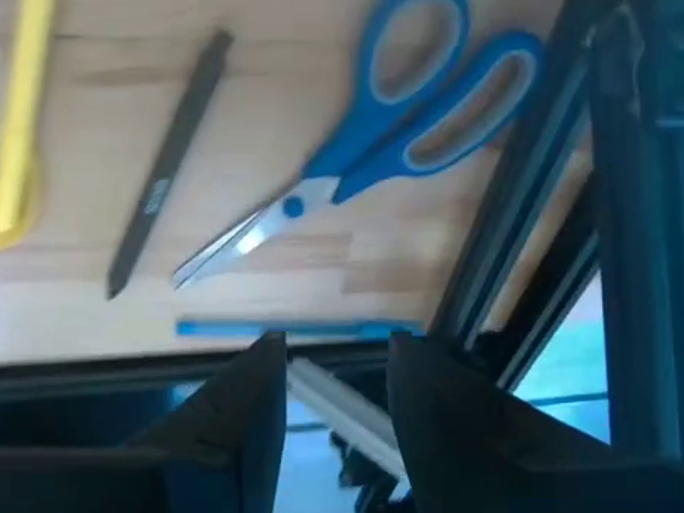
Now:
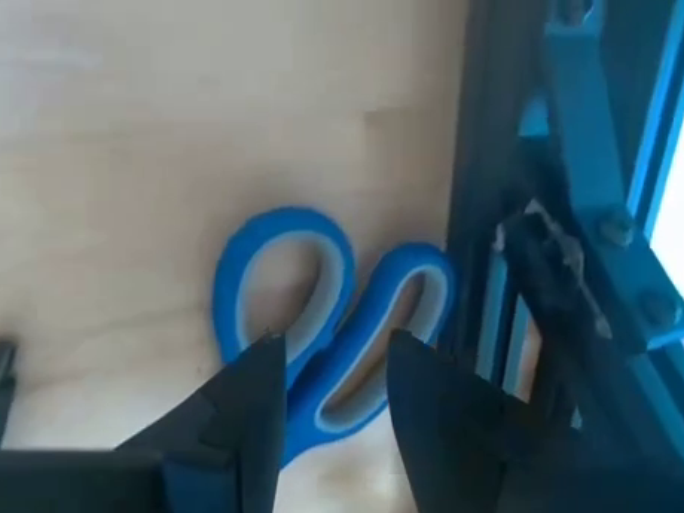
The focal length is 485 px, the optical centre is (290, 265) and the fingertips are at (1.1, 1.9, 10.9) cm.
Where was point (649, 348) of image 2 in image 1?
[659, 126]
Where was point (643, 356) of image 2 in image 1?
[652, 130]
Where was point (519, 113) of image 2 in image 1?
out of view
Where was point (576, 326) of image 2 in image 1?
[618, 103]
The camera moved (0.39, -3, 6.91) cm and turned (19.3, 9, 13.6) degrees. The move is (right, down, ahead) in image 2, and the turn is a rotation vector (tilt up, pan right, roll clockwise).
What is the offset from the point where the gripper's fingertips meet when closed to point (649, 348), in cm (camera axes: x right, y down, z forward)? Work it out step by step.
Same point in image 1: (659, 126)
Lens distortion: small
Without the rotation = (659, 126) rotated by (-19.3, -9, -13.6) degrees = (517, 235)
Parallax in x = 517 - 649 = -132 px
Pixels from centre = 517 - 290 = 227 px
Depth = (focal length * move right - pixels from centre * move ahead) / parallax = (485 * 0.39 - 227 * 6.91) / (-132) = (189.15 - 1568.57) / (-132) = -1379.42 / (-132) = 10.5 cm
Right of the camera = (x - centre x) * depth / focal length = (649 - 290) * 10.5 / 485 = 7.8 cm
Down from the camera = (y - centre y) * depth / focal length = (348 - 265) * 10.5 / 485 = 1.8 cm
Offset = (right, down, depth) - fingertips = (7.8, 1.8, 10.5) - (1.1, 1.9, 10.9) = (6.7, -0.1, -0.4) cm
Between the fingers? no
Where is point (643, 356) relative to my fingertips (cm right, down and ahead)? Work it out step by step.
Same point in image 1: (652, 130)
Lens distortion: small
Without the rotation = (652, 130) rotated by (-19.3, -9, -13.6) degrees = (513, 239)
Parallax in x = 513 - 643 = -130 px
Pixels from centre = 513 - 290 = 223 px
Depth = (focal length * move right - pixels from centre * move ahead) / parallax = (485 * 0.39 - 223 * 6.91) / (-130) = (189.15 - 1540.93) / (-130) = -1351.78 / (-130) = 10.4 cm
Right of the camera = (x - centre x) * depth / focal length = (643 - 290) * 10.4 / 485 = 7.6 cm
Down from the camera = (y - centre y) * depth / focal length = (356 - 265) * 10.4 / 485 = 2.0 cm
Offset = (right, down, depth) - fingertips = (7.6, 2.0, 10.4) - (1.1, 1.9, 10.9) = (6.5, 0.1, -0.5) cm
Between the fingers? no
